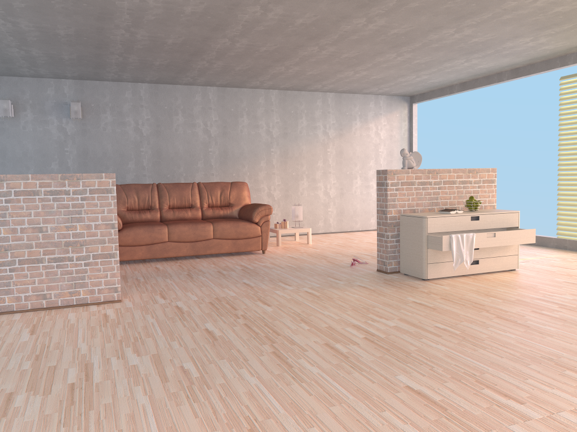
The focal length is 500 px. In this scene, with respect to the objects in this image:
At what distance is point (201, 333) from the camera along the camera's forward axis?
3.21m

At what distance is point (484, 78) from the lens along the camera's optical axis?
7.58m

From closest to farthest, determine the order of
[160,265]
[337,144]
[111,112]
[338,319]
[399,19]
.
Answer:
[338,319] < [399,19] < [160,265] < [111,112] < [337,144]

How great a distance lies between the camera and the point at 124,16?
4489mm

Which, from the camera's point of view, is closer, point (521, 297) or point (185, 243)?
point (521, 297)

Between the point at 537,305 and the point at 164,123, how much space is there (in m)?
5.85

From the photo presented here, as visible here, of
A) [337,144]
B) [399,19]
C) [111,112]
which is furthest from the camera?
[337,144]

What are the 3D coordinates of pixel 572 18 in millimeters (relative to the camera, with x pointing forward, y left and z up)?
(4801, -2726, 1903)

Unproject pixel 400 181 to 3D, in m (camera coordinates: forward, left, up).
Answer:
(5.04, -1.13, 0.34)

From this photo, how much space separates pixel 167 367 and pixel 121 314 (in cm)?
123

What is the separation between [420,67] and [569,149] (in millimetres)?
2184

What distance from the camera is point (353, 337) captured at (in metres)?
3.08

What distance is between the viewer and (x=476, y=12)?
15.0 feet

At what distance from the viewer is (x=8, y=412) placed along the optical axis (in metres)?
2.16

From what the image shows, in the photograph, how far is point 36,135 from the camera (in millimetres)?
7049

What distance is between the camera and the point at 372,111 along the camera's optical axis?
904 cm

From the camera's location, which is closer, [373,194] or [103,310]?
[103,310]

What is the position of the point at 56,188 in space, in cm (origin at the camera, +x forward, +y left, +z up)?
(387, 180, 21)

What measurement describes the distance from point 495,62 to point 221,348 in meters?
5.62

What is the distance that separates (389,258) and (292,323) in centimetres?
195

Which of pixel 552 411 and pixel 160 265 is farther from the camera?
pixel 160 265

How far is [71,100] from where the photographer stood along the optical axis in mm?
7030

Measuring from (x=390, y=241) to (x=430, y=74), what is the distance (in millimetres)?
3433
